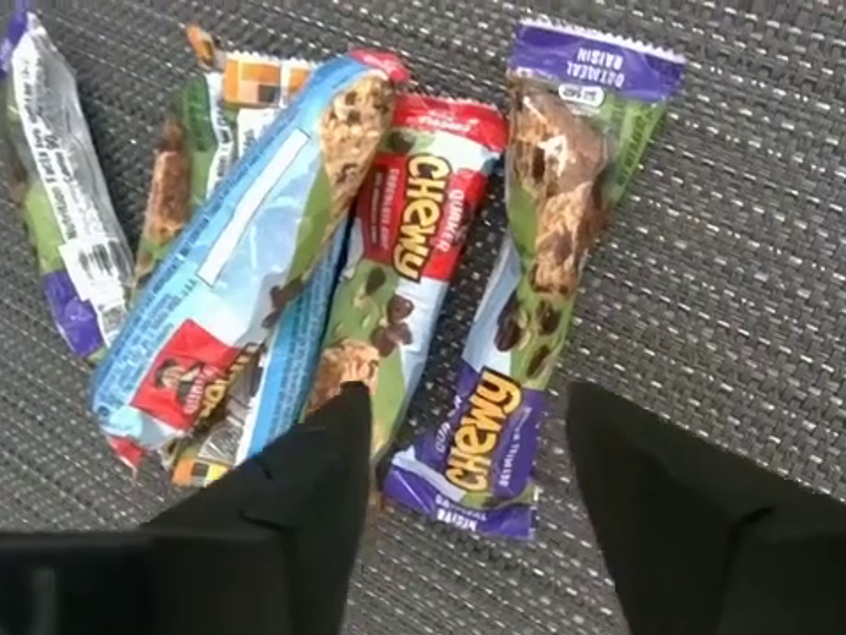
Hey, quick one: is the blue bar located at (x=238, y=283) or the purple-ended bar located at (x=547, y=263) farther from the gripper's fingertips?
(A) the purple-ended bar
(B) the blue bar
B
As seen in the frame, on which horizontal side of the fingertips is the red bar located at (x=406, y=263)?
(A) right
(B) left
B
